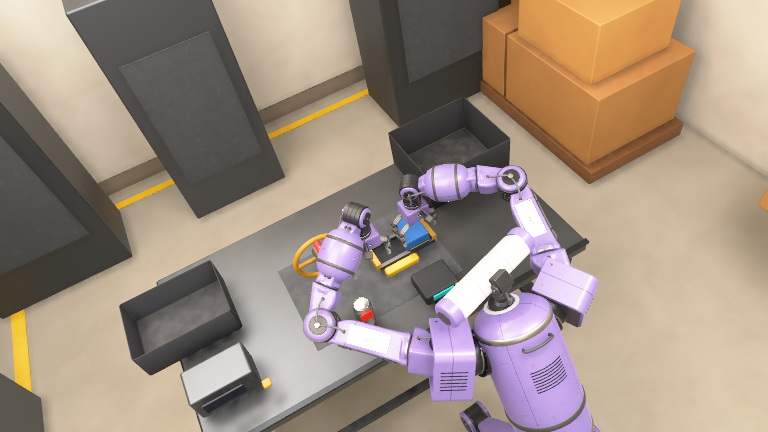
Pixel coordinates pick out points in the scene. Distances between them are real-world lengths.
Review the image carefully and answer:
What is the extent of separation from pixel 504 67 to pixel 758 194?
5.254ft

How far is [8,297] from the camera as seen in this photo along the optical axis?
10.402 ft

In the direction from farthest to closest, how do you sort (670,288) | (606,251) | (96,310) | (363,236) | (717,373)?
(96,310), (606,251), (670,288), (717,373), (363,236)

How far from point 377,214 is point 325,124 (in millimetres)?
1830

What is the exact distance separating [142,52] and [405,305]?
1826 mm

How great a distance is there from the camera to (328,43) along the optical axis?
12.745 feet

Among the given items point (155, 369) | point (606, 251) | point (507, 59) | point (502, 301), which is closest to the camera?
point (502, 301)

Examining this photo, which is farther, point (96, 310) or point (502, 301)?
point (96, 310)

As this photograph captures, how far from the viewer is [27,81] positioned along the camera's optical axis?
311.8cm

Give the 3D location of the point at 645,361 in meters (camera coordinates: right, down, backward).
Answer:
(1.197, 0.666, -2.531)

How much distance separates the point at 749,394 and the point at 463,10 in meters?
2.495

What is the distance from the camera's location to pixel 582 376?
2.531m

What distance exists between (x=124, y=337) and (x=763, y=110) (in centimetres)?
364.5

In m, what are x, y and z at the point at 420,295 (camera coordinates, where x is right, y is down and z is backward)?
(0.131, 0.286, -1.988)

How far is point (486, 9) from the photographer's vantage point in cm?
344.3

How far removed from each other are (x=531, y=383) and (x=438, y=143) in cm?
131.1

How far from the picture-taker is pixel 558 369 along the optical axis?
1431 mm

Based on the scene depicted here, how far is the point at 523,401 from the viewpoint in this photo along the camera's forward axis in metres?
1.455

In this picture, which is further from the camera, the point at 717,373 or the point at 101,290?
the point at 101,290

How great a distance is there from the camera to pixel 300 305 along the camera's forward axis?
6.729 feet

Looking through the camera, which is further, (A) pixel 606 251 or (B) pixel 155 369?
(A) pixel 606 251

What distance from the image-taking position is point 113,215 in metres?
3.451

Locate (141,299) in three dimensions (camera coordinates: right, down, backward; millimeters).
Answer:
(-901, 310, -2053)
